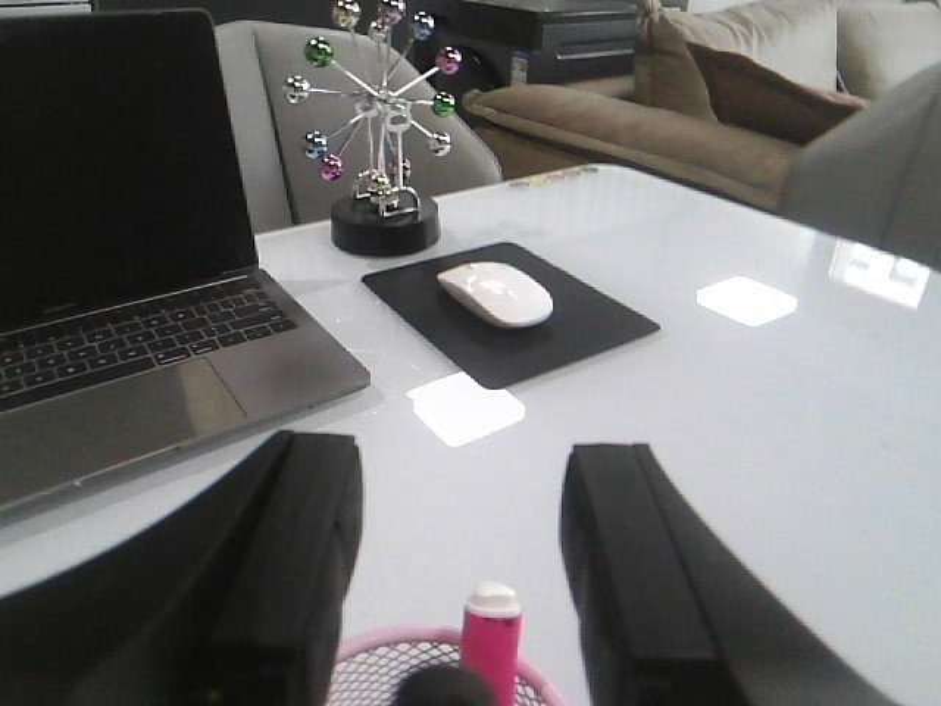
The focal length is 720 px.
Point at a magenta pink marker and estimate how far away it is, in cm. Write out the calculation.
Location: (491, 611)
Edges: (462, 640), (518, 645)
Size in the image = sqrt((518 - 462)^2 + (645 - 640)^2) = 56 px
Actual size ≈ 1.5 cm
Distance = focal length * actual size / size in the image = 720 * 1.5 / 56 = 19.3 cm
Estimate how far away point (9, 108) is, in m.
0.489
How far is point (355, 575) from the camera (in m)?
0.346
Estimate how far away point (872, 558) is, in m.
0.363
